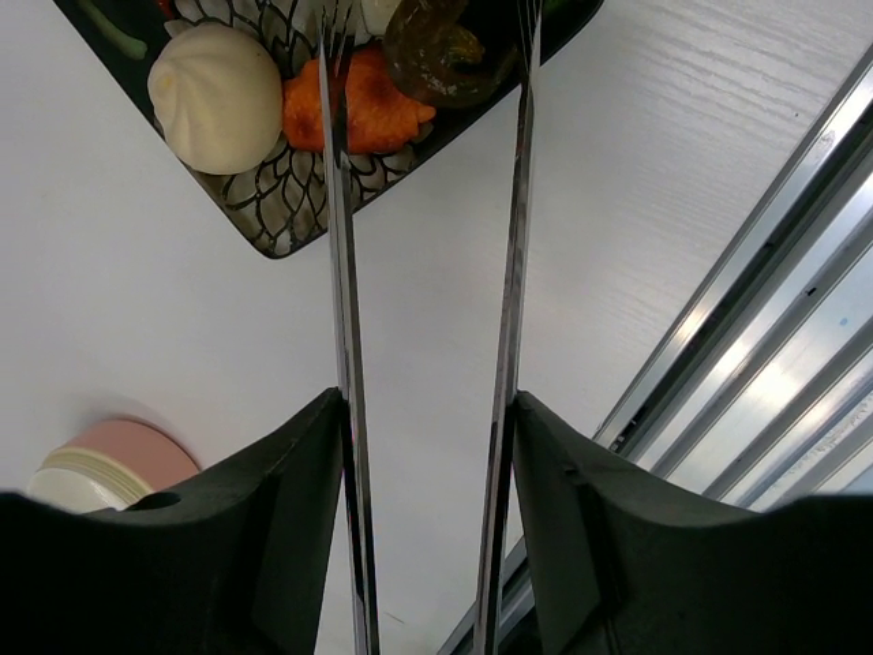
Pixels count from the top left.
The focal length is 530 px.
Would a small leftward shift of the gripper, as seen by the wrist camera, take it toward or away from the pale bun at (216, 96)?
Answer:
Toward.
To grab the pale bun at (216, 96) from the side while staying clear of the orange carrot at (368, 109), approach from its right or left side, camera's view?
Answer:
Left.
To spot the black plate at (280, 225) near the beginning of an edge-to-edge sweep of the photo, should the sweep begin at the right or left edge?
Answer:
Left.
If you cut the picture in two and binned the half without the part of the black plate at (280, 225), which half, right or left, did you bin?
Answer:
Right.
